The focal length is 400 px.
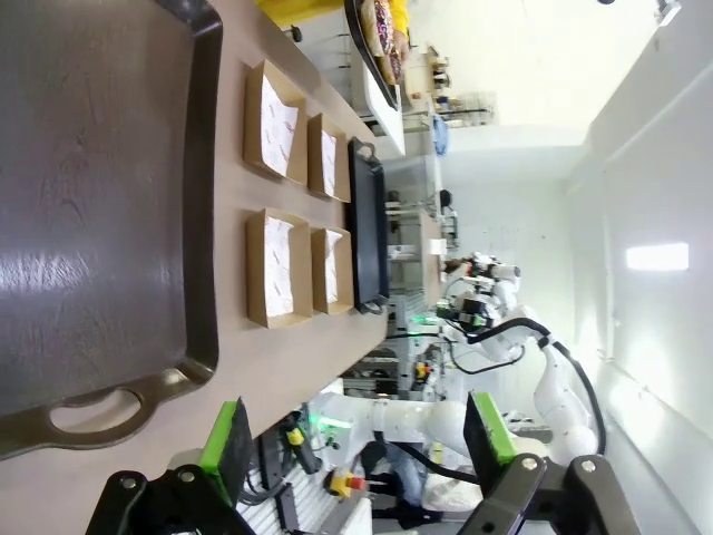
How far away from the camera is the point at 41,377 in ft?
0.672

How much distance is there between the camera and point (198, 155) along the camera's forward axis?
361 millimetres

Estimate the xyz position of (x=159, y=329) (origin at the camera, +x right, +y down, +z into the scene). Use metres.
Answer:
(-0.172, 0.050, 0.325)

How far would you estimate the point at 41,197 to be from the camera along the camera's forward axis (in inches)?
8.25

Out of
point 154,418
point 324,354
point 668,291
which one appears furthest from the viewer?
point 668,291

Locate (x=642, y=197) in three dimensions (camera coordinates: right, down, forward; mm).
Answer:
(2353, -617, 2692)

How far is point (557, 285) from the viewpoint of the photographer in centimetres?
443.9

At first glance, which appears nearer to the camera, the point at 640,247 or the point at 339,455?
the point at 339,455

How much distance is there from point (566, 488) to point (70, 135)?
1.102ft

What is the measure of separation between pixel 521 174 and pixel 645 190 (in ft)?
6.429

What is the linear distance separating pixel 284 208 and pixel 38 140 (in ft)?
1.268

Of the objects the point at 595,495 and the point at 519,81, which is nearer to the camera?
the point at 595,495

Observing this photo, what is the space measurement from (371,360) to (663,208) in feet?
7.971

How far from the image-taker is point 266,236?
1.704 ft

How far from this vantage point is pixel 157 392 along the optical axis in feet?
0.974

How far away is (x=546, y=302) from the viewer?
14.717 ft

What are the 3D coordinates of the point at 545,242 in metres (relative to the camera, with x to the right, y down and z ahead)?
(2.276, -0.367, 4.483)

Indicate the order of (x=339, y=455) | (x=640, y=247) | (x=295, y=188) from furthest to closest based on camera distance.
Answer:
(x=640, y=247)
(x=339, y=455)
(x=295, y=188)

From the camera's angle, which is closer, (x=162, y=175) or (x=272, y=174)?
(x=162, y=175)

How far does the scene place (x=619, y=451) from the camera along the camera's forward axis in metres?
2.780

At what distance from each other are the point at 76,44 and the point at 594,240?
4.591 m

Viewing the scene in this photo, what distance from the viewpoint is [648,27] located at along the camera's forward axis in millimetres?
3172

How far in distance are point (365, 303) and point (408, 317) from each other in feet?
5.647
